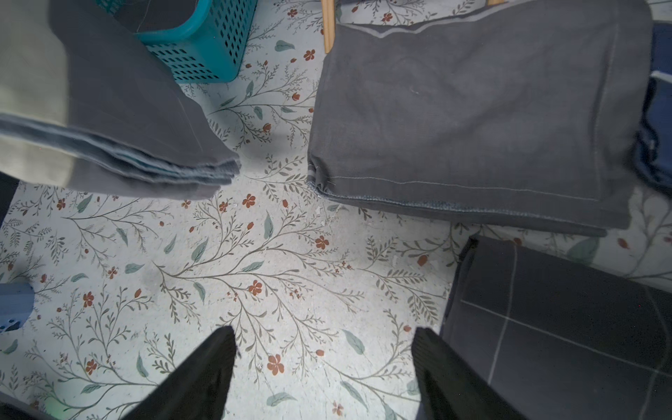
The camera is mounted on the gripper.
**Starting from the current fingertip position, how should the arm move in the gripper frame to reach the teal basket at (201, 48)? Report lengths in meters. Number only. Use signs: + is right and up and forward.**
[-0.153, 0.120, 0.266]

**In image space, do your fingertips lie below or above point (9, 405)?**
above

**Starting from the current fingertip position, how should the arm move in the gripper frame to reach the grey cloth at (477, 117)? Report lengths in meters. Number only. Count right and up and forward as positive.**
[0.143, 0.058, 0.179]

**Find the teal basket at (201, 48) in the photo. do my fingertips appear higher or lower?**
lower

